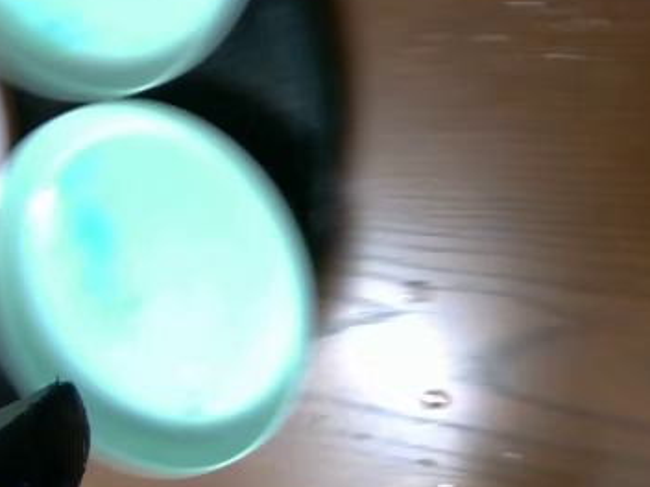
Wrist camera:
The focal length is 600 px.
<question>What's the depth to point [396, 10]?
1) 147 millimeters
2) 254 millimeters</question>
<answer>2) 254 millimeters</answer>
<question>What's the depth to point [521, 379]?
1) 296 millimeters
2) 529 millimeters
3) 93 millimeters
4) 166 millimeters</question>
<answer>1) 296 millimeters</answer>
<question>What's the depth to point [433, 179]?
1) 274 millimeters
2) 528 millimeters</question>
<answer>1) 274 millimeters</answer>
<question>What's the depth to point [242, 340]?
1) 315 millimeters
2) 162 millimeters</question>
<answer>1) 315 millimeters</answer>
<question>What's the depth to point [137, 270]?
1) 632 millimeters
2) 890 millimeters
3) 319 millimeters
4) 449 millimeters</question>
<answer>3) 319 millimeters</answer>
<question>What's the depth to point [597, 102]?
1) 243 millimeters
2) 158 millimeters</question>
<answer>1) 243 millimeters</answer>
